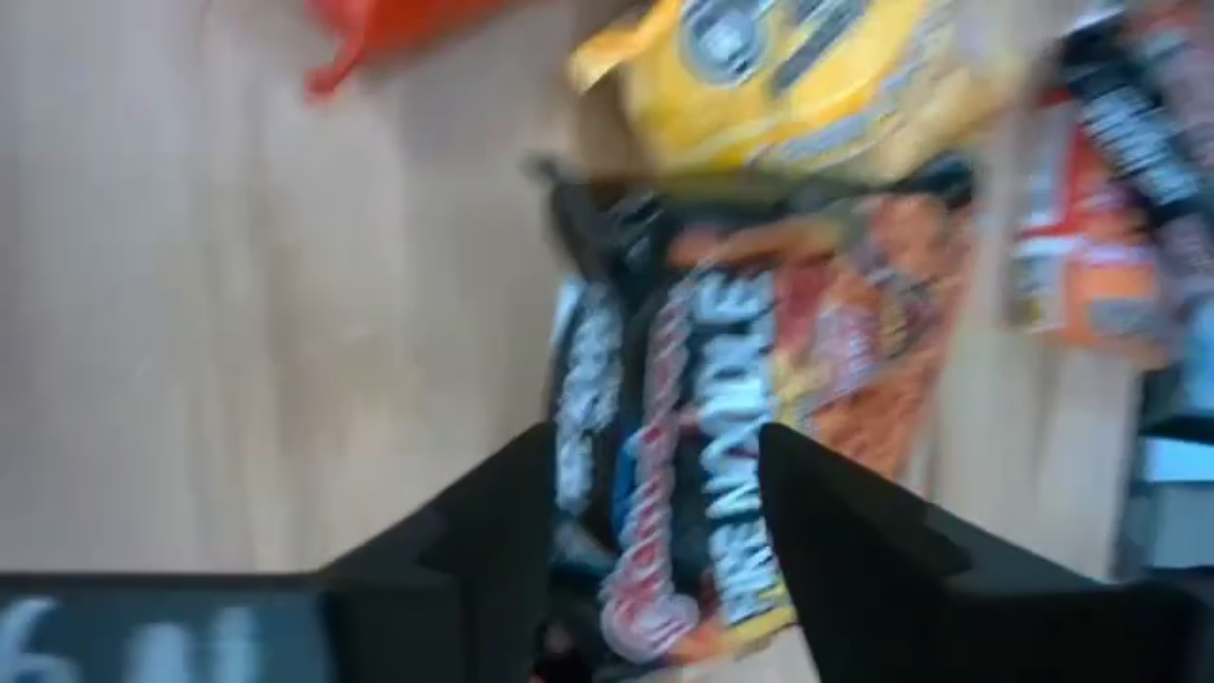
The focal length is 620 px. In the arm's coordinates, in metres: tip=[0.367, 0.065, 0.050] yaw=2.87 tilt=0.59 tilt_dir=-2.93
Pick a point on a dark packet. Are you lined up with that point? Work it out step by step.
Dark packet: pixel (702, 382)
Going straight down, the gripper lands at: (628, 438)
Error right in the picture ≈ 0.014 m
Error up in the picture ≈ 0.011 m
Picture right, in the arm's axes = (cos(yaw), sin(yaw)) = (cos(2.87), sin(2.87)) = (-0.963, 0.268)
Picture up, in the arm's axes = (-sin(yaw), cos(yaw)) = (-0.268, -0.963)
Move = error right × picture right + error up × picture up = 0.014 × (-0.963, 0.268) + 0.011 × (-0.268, -0.963) = (-0.016, -0.007) m
Goal = tip + move = (0.367, 0.065) + (-0.016, -0.007) = (0.351, 0.058) m
Length of the move = √((-0.016)² + (-0.007)²) = 0.017 m
Lined up (within 0.02 m)? 0.017 < 0.02, so yes
